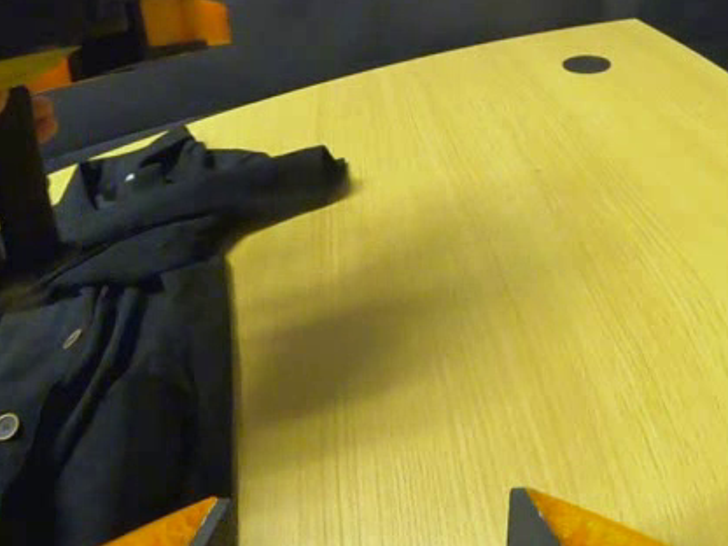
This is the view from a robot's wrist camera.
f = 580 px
Distance of the spot at pixel (132, 224) from the lens?

427 mm.

The spot at pixel (433, 391) is how far from the camera?

290 mm or so.

So how far away from us is the spot at pixel (700, 517) in this picture?

Approximately 195 mm.

Distance from camera to the spot at pixel (679, 438): does it exceed 300 mm?

no

Which would the camera see as farther away: the spot at pixel (678, 191) or the spot at pixel (454, 433)?

It would be the spot at pixel (678, 191).

